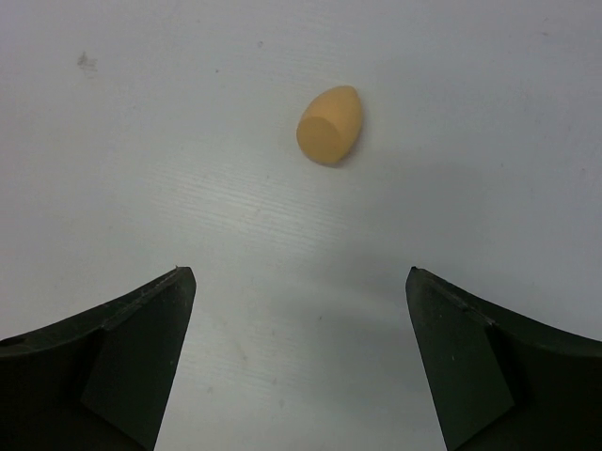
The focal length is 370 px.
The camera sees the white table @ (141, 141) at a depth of 28 cm.
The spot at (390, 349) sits 26 cm from the camera.
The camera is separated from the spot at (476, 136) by 27 cm.
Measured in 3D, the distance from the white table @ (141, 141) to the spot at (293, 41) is 14 cm.
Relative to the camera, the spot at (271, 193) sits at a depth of 27 cm.
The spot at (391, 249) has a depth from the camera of 27 cm.
